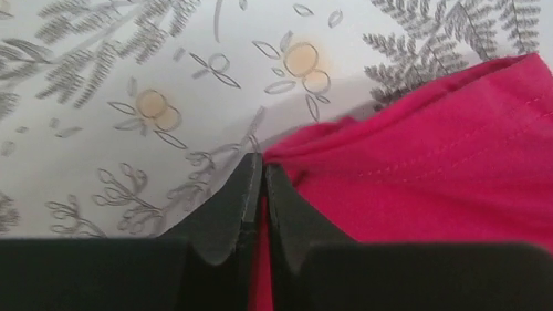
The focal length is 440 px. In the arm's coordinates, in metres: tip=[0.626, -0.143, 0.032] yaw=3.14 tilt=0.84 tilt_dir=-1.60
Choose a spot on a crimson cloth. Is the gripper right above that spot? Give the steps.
Crimson cloth: pixel (484, 155)
Going straight down, the gripper lands at: (261, 159)
Offset right in the image ~ 0.077 m
Offset up in the image ~ 0.004 m
Image right, in the arm's axes = (cos(yaw), sin(yaw)) = (cos(3.14), sin(3.14)) = (-1.000, 0.002)
Image up, in the arm's axes = (-sin(yaw), cos(yaw)) = (-0.002, -1.000)
Move = offset right * image right + offset up * image up = 0.077 * (-1.000, 0.002) + 0.004 * (-0.002, -1.000) = (-0.077, -0.004) m
Goal = tip + move = (0.626, -0.143) + (-0.077, -0.004) = (0.549, -0.147) m
Length of the move = sqrt((-0.077)**2 + (-0.004)**2) = 0.077 m
Lined up (within 0.02 m)? 0.077 >= 0.02, so no
